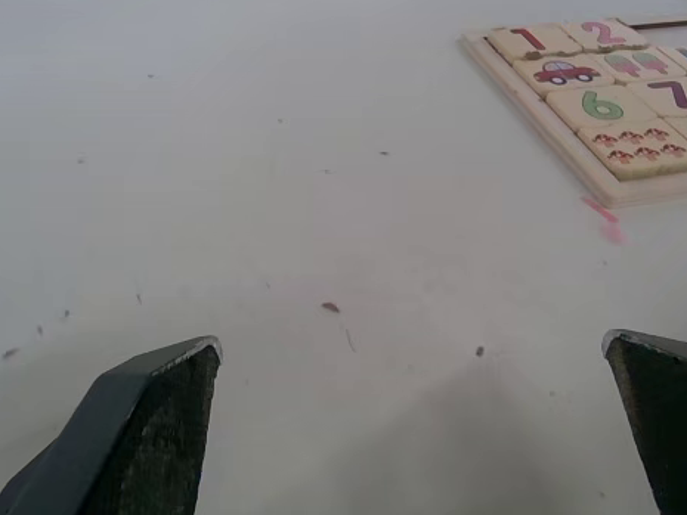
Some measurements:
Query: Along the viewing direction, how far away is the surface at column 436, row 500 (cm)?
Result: 11.3 cm
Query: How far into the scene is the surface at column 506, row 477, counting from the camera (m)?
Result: 0.117 m
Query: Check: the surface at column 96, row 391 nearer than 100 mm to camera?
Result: yes
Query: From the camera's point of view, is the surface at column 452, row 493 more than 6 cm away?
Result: yes
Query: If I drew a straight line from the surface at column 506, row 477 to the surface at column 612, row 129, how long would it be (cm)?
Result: 14.6 cm
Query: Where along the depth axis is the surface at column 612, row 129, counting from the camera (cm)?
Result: 21.0 cm
